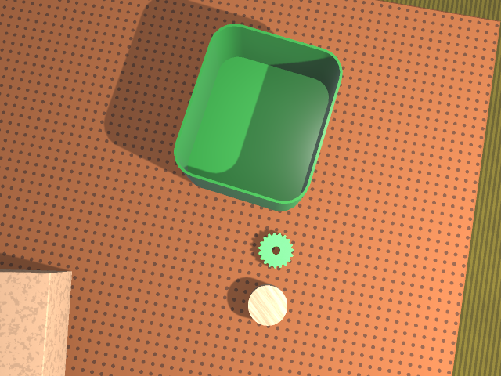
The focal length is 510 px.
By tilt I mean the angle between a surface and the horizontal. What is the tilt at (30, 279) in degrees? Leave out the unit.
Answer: 0
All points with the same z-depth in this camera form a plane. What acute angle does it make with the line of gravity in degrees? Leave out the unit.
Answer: 82
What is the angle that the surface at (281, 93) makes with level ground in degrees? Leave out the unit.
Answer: 0
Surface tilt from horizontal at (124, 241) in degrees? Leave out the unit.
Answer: 0
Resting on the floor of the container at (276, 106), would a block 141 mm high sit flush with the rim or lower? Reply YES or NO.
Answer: NO
